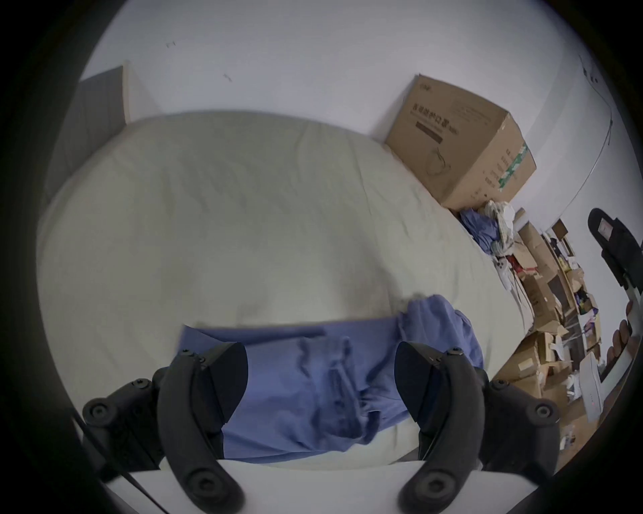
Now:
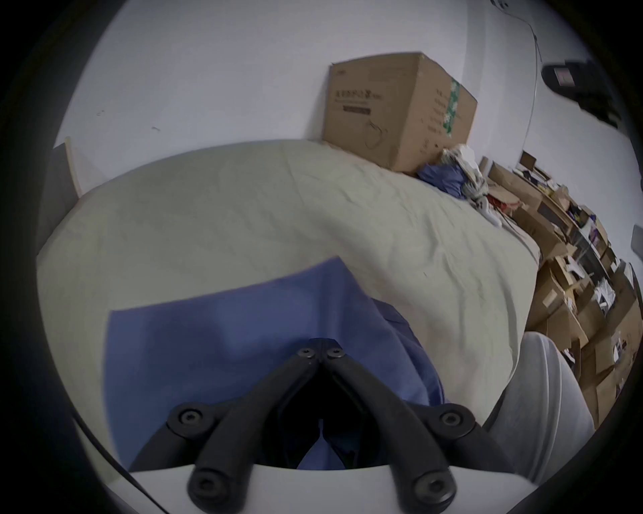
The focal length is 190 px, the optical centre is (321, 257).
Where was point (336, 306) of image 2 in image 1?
[391, 330]
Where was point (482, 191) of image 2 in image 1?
[507, 252]
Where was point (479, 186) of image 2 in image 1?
[506, 247]
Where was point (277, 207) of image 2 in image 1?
[352, 224]
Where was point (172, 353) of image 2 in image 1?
[275, 341]
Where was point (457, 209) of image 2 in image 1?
[481, 264]
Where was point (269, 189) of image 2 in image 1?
[344, 198]
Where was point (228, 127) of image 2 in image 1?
[302, 101]
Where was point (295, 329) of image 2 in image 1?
[366, 339]
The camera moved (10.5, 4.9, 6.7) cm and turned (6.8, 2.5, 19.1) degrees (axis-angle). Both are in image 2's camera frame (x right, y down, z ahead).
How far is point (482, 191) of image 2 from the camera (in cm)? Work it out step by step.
In image 1: (507, 252)
Lens distortion: too large to triangulate
Depth ≈ 53.2 cm
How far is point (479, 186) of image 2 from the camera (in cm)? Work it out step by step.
In image 1: (506, 247)
Lens distortion: too large to triangulate
Depth ≈ 52.8 cm
